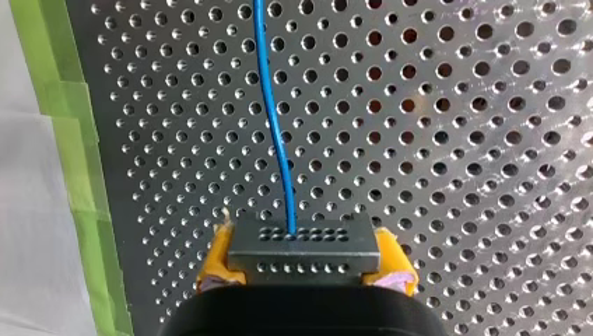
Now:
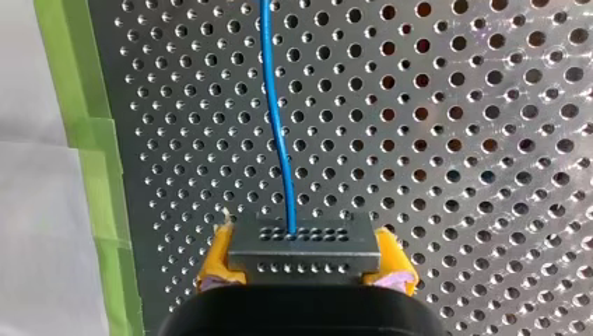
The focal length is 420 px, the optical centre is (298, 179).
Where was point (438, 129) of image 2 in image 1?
[425, 121]
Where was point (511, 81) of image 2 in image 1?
[498, 73]
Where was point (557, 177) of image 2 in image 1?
[543, 169]
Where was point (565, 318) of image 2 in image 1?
[549, 307]
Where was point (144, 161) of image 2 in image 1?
[126, 153]
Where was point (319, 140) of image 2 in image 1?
[305, 132]
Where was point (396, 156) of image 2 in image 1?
[383, 148]
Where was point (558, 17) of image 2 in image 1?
[547, 7]
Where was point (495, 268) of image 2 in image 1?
[481, 259]
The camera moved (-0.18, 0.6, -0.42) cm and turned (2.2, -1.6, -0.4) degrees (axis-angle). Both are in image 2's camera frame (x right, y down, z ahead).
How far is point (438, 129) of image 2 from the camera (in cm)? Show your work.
Match in image 1: (425, 121)
Lens distortion: small
Without the rotation = (425, 121) rotated by (-2.2, 1.6, 0.4) degrees = (438, 138)
Shift in y = 138 - 129 = 9 px, too small to triangulate
Estimated depth ≈ 26.7 cm
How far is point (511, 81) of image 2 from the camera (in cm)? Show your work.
Match in image 1: (498, 73)
Lens distortion: small
Without the rotation = (498, 73) rotated by (-2.2, 1.6, 0.4) degrees = (511, 90)
Shift in y = 90 - 81 = 9 px, too small to triangulate
Estimated depth ≈ 24.3 cm
